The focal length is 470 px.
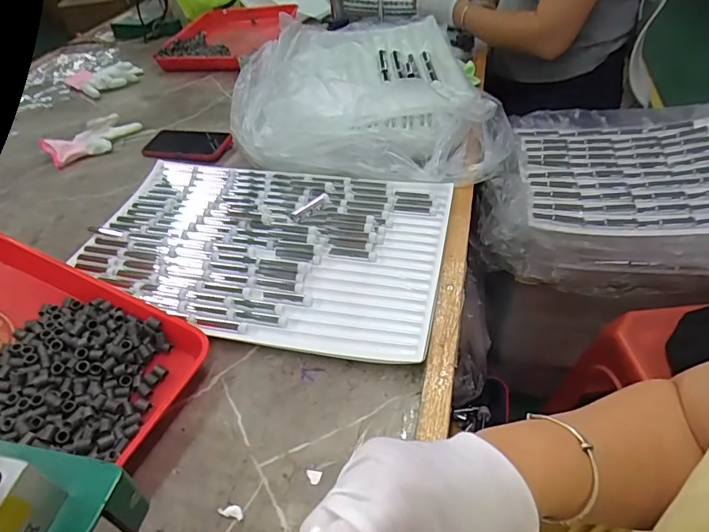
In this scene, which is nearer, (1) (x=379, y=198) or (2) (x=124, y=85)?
(1) (x=379, y=198)

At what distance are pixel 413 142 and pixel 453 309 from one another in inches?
11.96

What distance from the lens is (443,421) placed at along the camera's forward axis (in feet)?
1.416

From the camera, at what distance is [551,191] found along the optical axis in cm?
81.6

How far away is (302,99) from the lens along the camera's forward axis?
2.440 ft

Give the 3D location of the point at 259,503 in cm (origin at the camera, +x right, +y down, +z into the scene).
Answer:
(-8.4, 21.2, 41.6)

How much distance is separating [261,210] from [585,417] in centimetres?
49.3

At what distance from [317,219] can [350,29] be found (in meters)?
0.636

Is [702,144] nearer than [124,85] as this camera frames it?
Yes

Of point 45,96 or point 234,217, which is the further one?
point 45,96

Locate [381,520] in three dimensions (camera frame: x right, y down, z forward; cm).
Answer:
(1.1, 11.0, 20.1)

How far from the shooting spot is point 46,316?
53.5cm

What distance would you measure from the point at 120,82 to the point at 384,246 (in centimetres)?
85.6

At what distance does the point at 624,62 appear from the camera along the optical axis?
1105 mm

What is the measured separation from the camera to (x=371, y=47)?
3.241 feet

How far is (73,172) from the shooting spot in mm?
845

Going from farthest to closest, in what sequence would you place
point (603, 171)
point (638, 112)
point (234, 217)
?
point (638, 112) > point (603, 171) > point (234, 217)

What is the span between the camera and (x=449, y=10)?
1.038 metres

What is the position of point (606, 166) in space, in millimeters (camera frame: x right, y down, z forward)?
(458, -181, 850)

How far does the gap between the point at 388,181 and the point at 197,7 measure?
1.084m

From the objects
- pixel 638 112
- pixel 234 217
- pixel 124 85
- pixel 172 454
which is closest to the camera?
pixel 172 454

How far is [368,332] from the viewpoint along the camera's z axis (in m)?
0.512

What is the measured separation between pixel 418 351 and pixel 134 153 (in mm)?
698
